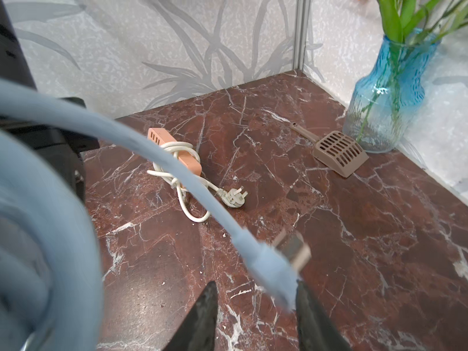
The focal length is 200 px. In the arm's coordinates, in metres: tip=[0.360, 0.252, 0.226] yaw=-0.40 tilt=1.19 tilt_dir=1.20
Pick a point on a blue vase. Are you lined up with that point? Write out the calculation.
Blue vase: pixel (388, 94)
Spot straight below the gripper: (268, 336)
Error right in the image ≈ 0.242 m
Error up in the image ≈ 0.332 m
Image right, in the arm's axes = (cos(yaw), sin(yaw)) = (cos(-0.40), sin(-0.40)) = (0.921, -0.389)
Image up, in the arm's axes = (-sin(yaw), cos(yaw)) = (0.389, 0.921)
Move = error right · image right + error up · image up = 0.242 · (0.921, -0.389) + 0.332 · (0.389, 0.921) = (0.352, 0.212) m
New position = tip + move = (0.360, 0.252) + (0.352, 0.212) = (0.712, 0.464) m
Length of the move = √(0.352² + 0.212²) = 0.411 m
Lined up (within 0.02 m)? 0.411 ≥ 0.02, so no
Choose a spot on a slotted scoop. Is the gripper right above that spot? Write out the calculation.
Slotted scoop: pixel (338, 151)
Spot straight below the gripper: (268, 336)
Error right in the image ≈ 0.159 m
Error up in the image ≈ 0.292 m
Image right, in the arm's axes = (cos(yaw), sin(yaw)) = (cos(-0.40), sin(-0.40)) = (0.921, -0.389)
Image up, in the arm's axes = (-sin(yaw), cos(yaw)) = (0.389, 0.921)
Move = error right · image right + error up · image up = 0.159 · (0.921, -0.389) + 0.292 · (0.389, 0.921) = (0.260, 0.207) m
New position = tip + move = (0.360, 0.252) + (0.260, 0.207) = (0.620, 0.459) m
Length of the move = √(0.260² + 0.207²) = 0.332 m
Lined up (within 0.02 m)? 0.332 ≥ 0.02, so no
